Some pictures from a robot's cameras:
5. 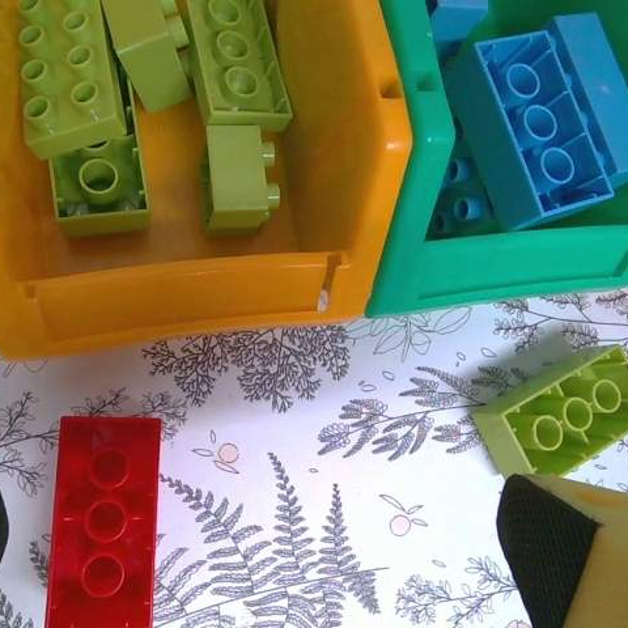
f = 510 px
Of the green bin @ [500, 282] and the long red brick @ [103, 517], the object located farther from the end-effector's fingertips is the green bin.
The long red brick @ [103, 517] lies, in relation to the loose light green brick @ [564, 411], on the left side of it in the image.
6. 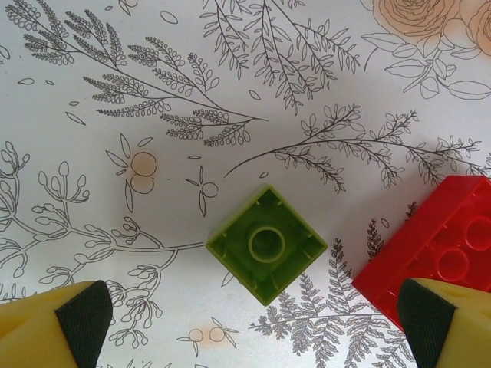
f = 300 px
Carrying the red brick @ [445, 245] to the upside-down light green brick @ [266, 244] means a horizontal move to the left in the frame.
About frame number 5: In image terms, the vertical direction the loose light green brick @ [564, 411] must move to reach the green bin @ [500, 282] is up.
